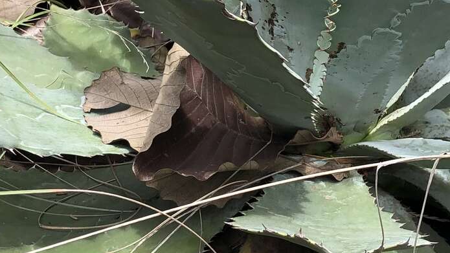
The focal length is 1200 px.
camera depth of the agave rosette:
924 mm
the reddish-brown fallen leaf located at <206, 132> camera range:
884 mm
measured depth of the spot at <390, 125>:
968 mm
the spot at <11, 101> distance to camera:
927 mm
lens-to-spot at <20, 217> distance:
899 mm
the spot at <84, 137> depth:
932 mm
